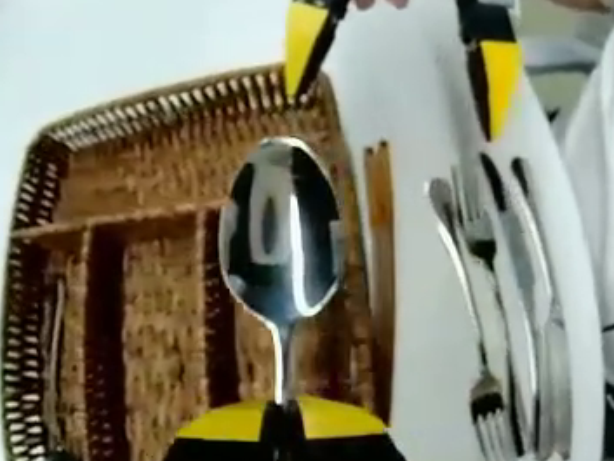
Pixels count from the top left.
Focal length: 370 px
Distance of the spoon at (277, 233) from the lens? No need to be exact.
It's 13 cm away.
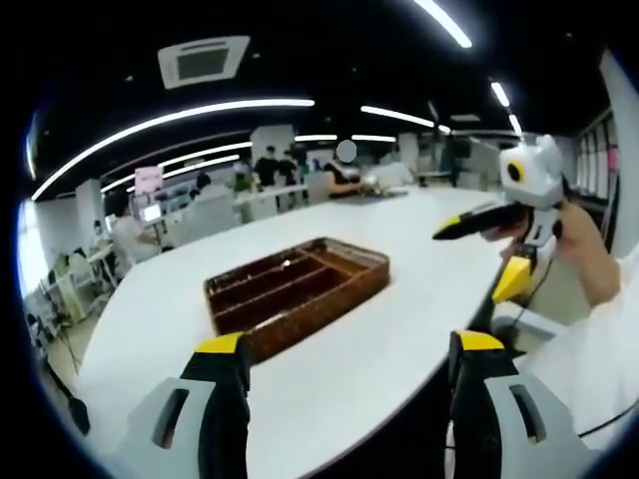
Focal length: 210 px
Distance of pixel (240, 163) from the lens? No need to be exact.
It's 395 cm away.
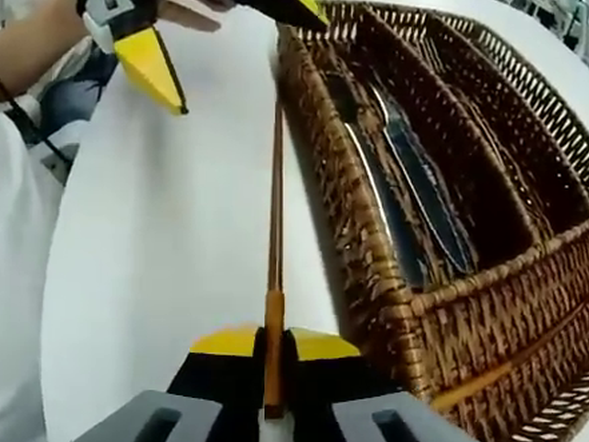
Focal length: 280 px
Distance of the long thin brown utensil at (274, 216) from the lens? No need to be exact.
It's 15 cm away.
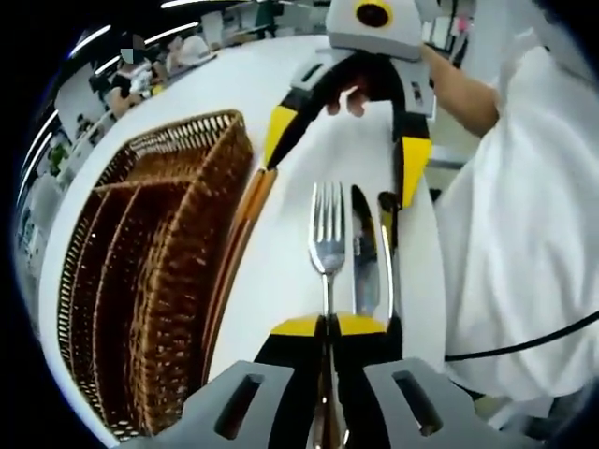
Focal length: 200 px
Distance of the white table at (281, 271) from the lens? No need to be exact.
It's 14 cm away.
